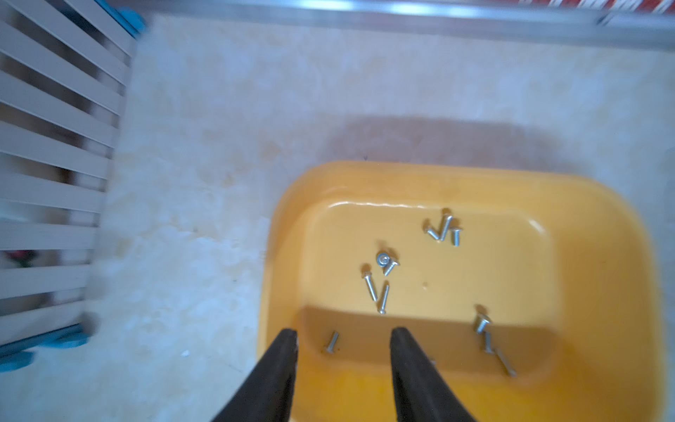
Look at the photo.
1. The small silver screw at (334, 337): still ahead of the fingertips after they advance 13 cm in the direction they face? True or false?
False
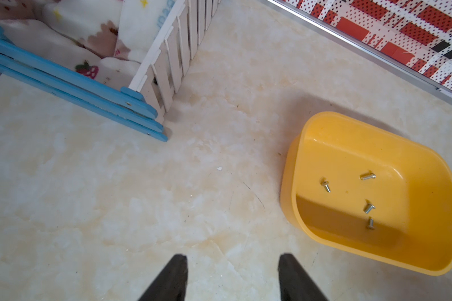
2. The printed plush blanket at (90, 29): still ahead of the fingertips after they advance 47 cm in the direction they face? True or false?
False
